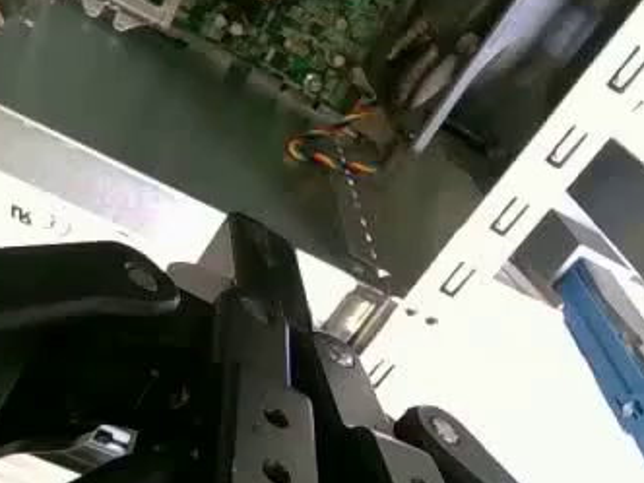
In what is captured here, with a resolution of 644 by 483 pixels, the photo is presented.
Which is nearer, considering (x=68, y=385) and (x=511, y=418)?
(x=68, y=385)

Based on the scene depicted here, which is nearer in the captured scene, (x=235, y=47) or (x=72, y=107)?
(x=72, y=107)

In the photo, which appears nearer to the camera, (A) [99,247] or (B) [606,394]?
(A) [99,247]

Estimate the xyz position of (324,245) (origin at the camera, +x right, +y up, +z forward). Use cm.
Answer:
(0.0, -0.1, 24.1)

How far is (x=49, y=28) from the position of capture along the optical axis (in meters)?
0.264

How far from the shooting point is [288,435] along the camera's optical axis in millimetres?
88

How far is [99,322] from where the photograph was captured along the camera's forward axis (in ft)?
0.319

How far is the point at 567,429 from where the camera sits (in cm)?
48.4

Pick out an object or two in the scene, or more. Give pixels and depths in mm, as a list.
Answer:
- power supply [18,208]: 211 mm

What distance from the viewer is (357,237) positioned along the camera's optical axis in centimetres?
26.0

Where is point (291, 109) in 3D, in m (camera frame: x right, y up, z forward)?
(-0.014, 0.058, 0.346)

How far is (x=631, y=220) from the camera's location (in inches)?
12.62

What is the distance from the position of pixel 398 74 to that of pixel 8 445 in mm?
191

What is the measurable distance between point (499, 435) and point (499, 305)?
97mm

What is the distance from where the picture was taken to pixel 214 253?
149 mm

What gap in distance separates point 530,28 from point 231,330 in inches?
5.24

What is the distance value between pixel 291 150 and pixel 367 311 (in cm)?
8.8

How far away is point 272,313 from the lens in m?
0.121
